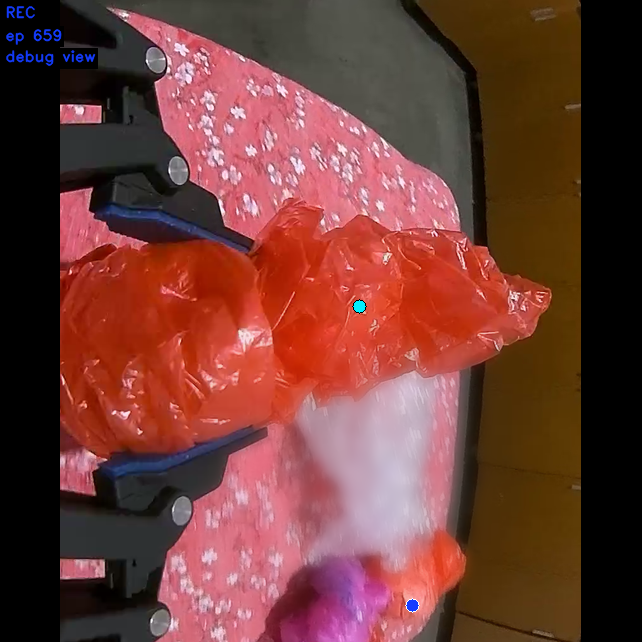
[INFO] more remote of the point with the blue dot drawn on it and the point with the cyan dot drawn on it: point with the blue dot drawn on it
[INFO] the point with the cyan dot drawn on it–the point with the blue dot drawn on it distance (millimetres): 276
